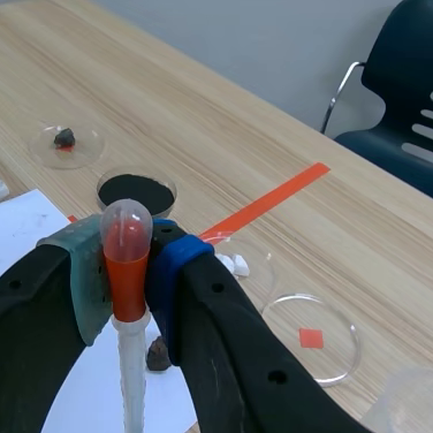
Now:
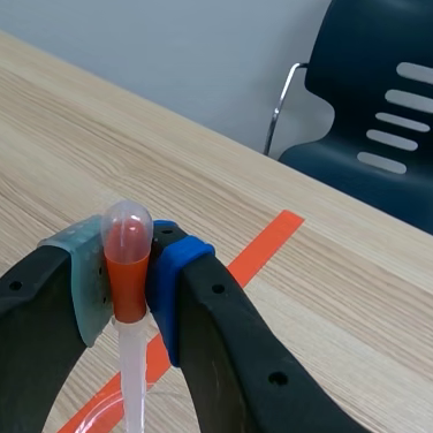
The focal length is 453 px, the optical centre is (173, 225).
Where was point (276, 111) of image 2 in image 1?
[333, 100]
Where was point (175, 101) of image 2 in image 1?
[250, 85]
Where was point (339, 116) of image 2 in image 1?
[388, 110]
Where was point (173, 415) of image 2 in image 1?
[239, 248]
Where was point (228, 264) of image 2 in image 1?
[277, 186]
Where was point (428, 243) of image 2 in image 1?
[411, 193]
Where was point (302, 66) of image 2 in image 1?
[360, 64]
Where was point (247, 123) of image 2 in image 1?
[309, 107]
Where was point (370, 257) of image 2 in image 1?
[368, 195]
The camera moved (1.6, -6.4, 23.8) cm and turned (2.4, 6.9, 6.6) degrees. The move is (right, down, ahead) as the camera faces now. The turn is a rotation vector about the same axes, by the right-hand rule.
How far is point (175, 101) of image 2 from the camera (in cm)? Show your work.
Same point in image 1: (250, 85)
Lens distortion: small
With the camera's turn undone = (250, 85) rotated by (-2.4, -6.9, -6.6) degrees = (179, 102)
Disparity in x = 179 - 175 = 4 px, too small to triangulate
Estimated depth ~ 106.9 cm
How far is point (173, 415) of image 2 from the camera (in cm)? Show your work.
Same point in image 1: (239, 248)
Lens distortion: small
With the camera's turn undone = (239, 248) rotated by (-2.4, -6.9, -6.6) degrees = (187, 262)
Disparity in y = 262 - 415 = -153 px
Pixels from centre = 262 - 225 = 37 px
Depth = (focal length * move down - pixels from centre * move ahead) / disparity = (453 * (-6.4) - 37 * 23.8) / (-153) = (-2899.2 - 880.6) / (-153) = -3779.8 / (-153) = 24.7 cm
